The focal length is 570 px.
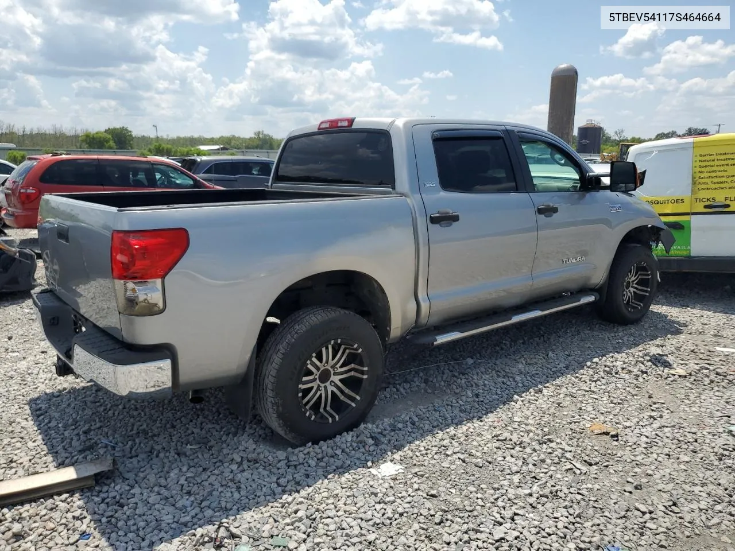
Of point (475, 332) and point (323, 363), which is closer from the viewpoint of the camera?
point (323, 363)

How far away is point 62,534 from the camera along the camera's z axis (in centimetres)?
263

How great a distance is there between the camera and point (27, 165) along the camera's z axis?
32.8 ft

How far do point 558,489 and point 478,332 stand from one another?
4.60 ft

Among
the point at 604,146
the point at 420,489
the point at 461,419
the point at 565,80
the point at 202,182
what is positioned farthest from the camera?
the point at 604,146

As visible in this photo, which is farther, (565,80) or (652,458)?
(565,80)

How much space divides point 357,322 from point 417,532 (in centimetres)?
124

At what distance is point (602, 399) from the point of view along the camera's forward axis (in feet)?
13.5

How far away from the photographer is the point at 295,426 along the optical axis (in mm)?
3275

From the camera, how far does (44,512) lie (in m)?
2.77

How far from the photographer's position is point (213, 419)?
12.5 feet

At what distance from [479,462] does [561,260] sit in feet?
7.56

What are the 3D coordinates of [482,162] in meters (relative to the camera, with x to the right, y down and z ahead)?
(0.89, -0.88, 4.39)

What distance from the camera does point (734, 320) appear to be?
6074 millimetres

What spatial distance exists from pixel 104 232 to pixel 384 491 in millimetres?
1948

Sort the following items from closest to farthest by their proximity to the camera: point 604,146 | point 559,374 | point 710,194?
point 559,374
point 710,194
point 604,146

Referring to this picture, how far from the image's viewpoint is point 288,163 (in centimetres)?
500

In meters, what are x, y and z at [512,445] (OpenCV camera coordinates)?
(0.89, 1.04, 3.46)

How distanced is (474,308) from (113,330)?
8.29 feet

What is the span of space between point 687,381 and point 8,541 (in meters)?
4.61

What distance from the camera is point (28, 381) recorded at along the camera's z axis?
170 inches

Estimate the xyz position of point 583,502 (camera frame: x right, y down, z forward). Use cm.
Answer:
(111, 117, 290)
